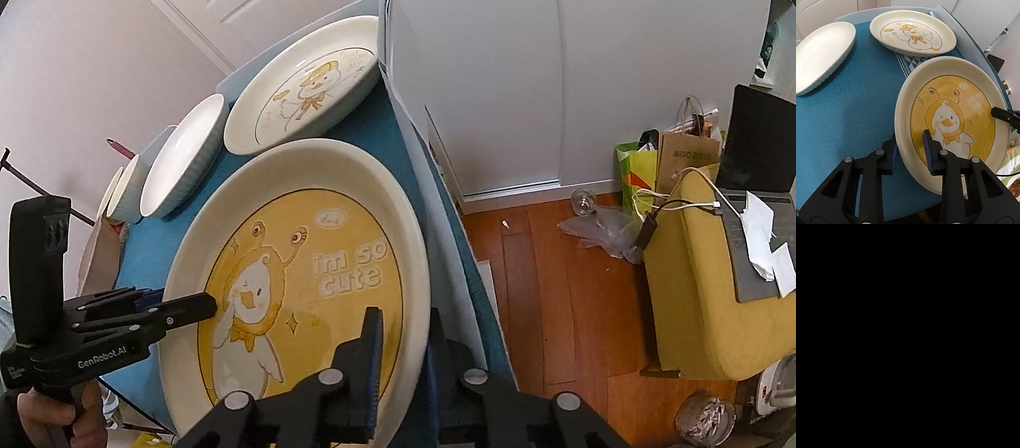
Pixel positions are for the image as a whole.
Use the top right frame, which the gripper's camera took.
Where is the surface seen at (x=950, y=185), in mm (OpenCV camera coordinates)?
(22, 40, 44)

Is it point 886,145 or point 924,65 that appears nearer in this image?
point 886,145

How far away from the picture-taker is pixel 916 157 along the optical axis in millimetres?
105

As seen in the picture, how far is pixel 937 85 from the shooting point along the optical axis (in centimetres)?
13.6

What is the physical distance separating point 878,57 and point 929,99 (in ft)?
0.379

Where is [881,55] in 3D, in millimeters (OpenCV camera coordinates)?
(-47, -99, 164)

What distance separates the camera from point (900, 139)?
8.6 centimetres

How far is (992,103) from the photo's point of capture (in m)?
0.137

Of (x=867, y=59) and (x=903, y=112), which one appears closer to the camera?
(x=903, y=112)

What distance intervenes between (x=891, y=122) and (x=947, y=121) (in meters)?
0.073

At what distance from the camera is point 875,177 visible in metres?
0.050

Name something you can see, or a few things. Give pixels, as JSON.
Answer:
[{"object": "blue-clothed table", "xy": [843, 107]}, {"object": "cream duck plate", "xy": [912, 40]}, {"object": "white ribbed dish", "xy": [819, 57]}]

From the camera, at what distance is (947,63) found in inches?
4.89

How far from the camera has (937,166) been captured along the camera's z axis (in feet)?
0.203

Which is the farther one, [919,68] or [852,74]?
[852,74]

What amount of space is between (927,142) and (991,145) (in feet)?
0.400

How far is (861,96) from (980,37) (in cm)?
91.2

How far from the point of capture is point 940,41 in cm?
18.3
